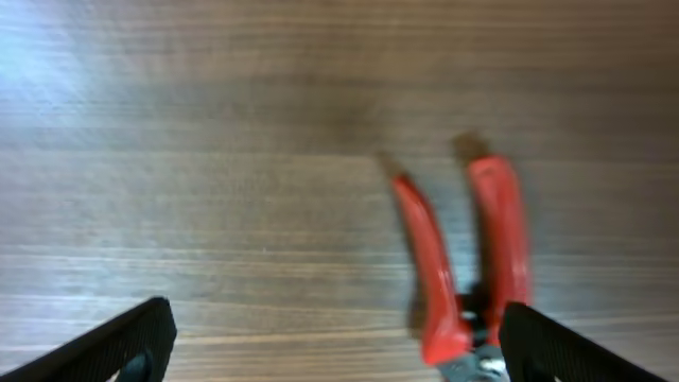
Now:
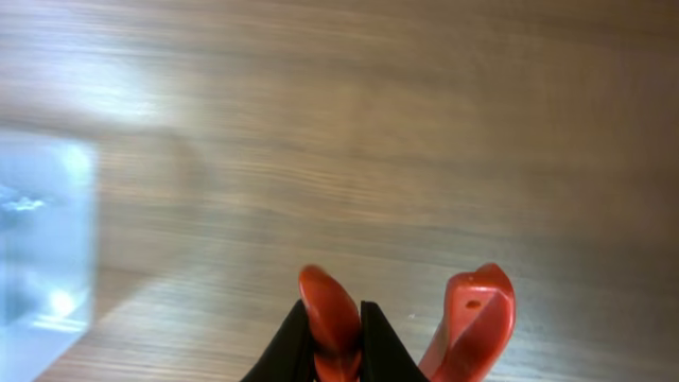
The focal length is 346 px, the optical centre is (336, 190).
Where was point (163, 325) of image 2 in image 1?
out of view
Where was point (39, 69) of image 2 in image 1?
out of view
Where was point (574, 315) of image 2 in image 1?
[543, 218]
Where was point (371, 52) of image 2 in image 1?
out of view
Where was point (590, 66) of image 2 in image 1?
out of view
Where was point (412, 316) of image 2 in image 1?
[271, 253]
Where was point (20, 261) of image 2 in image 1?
out of view
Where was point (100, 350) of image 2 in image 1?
out of view
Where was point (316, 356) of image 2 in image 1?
on the gripper
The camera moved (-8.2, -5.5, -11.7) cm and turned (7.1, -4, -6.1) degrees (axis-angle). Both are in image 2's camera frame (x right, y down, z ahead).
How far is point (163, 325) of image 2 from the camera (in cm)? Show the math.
Same point in image 1: out of view, so can't triangulate
Depth by eye ≈ 27.9 cm
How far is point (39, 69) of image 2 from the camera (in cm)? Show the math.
Same point in image 1: out of view, so can't triangulate
Depth by eye ≈ 24.5 cm
